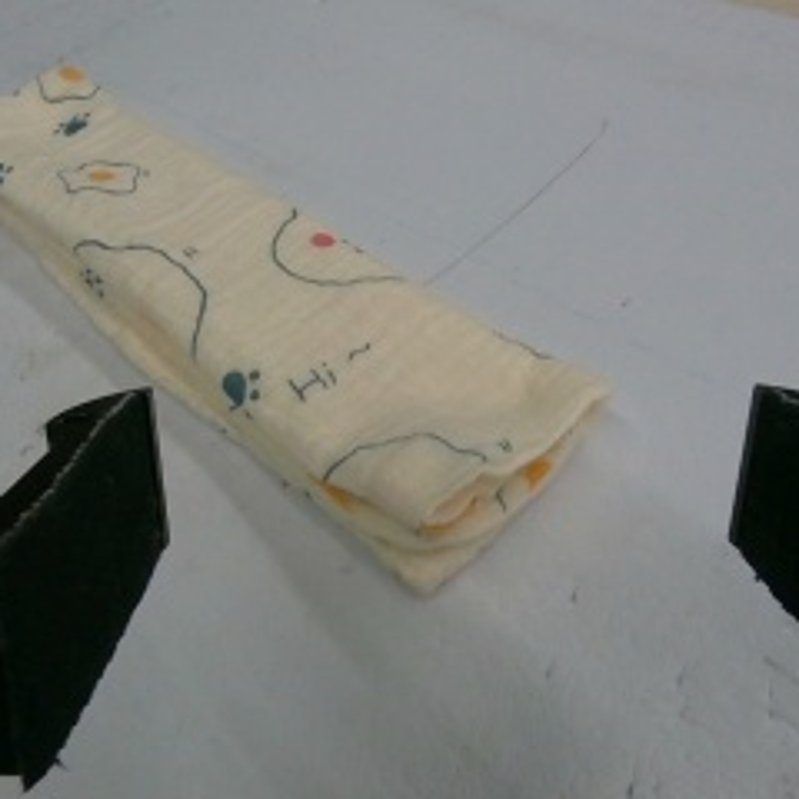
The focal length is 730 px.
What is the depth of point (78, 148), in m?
0.286
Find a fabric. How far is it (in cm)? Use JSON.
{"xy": [404, 411], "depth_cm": 18.0}
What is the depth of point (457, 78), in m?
0.322
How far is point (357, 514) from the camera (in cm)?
17.8
